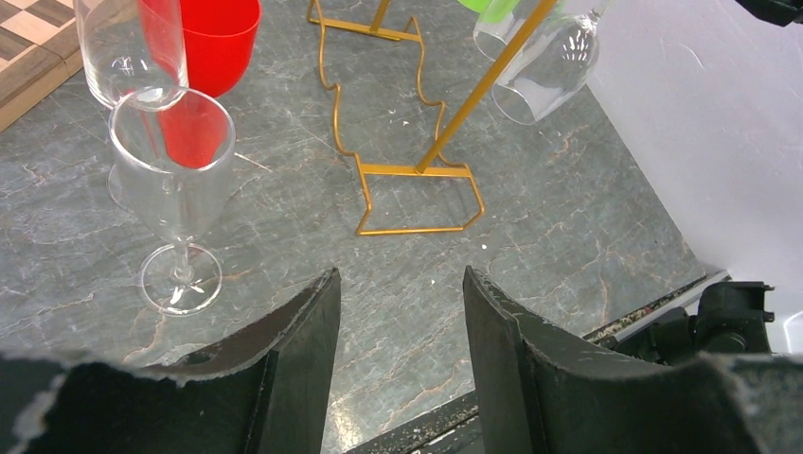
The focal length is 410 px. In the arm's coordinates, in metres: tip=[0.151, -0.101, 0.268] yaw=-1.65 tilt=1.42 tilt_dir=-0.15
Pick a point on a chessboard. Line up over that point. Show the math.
Chessboard: pixel (40, 51)
Where the gripper would land: (282, 389)
Gap right in the image ≈ -0.260 m
Gap up in the image ≈ 0.270 m
Image right, in the arm's axes = (cos(yaw), sin(yaw)) = (cos(-1.65), sin(-1.65)) = (-0.079, -0.997)
Image up, in the arm's axes = (-sin(yaw), cos(yaw)) = (0.997, -0.079)
Move = gap right × image right + gap up × image up = -0.260 × (-0.079, -0.997) + 0.270 × (0.997, -0.079) = (0.290, 0.238) m
Goal = tip + move = (0.151, -0.101) + (0.290, 0.238) = (0.441, 0.137) m
Length of the move = √(0.290² + 0.238²) = 0.375 m
Lined up before moving (within 0.02 m)? 0.375 ≥ 0.02, so no
